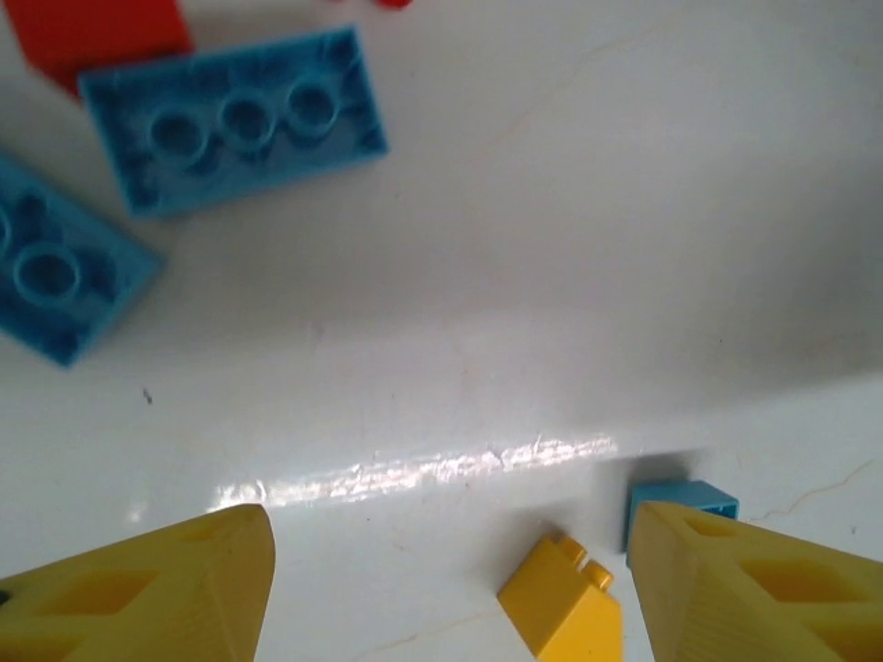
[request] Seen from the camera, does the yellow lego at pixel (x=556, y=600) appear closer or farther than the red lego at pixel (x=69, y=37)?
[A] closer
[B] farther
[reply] B
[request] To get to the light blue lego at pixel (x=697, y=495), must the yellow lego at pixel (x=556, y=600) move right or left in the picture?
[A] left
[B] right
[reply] B
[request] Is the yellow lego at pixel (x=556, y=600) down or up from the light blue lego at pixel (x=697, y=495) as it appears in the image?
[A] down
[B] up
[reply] A
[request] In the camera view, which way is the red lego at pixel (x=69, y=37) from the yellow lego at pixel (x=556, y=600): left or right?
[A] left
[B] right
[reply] A
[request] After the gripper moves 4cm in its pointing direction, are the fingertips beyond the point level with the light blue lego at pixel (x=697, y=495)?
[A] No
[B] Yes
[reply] A
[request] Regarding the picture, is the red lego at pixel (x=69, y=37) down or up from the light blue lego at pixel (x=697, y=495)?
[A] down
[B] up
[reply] B
